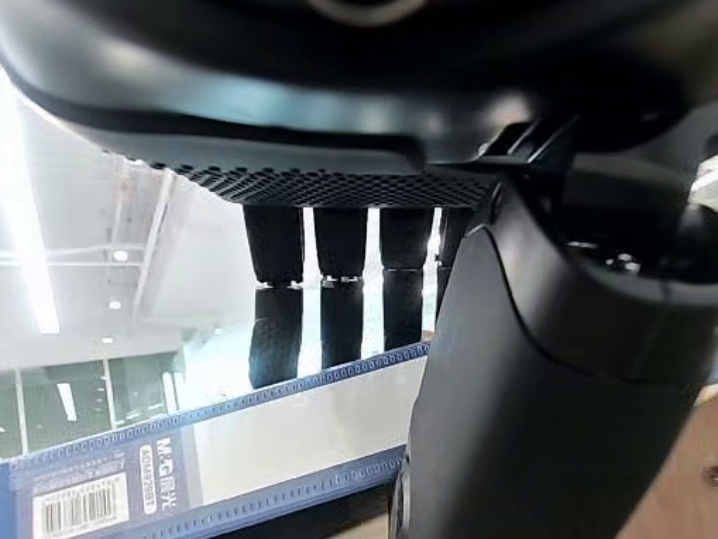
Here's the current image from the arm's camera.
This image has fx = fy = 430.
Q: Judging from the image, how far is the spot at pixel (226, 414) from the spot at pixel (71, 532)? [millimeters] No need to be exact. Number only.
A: 43
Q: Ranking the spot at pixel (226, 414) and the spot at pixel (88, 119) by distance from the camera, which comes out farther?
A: spot at pixel (226, 414)
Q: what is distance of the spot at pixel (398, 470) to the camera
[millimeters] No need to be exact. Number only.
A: 104
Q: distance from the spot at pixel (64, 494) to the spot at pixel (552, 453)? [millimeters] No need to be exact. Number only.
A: 117
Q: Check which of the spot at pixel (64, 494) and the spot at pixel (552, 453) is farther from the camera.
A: spot at pixel (64, 494)
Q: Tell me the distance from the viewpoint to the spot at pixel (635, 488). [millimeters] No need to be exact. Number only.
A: 66
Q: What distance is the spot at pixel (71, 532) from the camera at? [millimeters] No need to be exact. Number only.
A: 103
